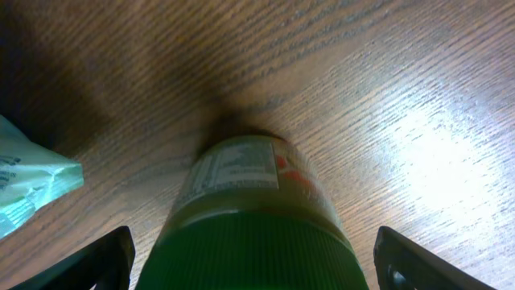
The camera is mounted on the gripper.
Along the line the hand is pointing, how far ahead of the fingertips does the teal packet lie?
19mm.
how far left-right is the teal packet relative to the hand
Left by 89mm.
Find the gripper-frame vertical offset from the pointing axis to the teal packet.
Up by 15mm.
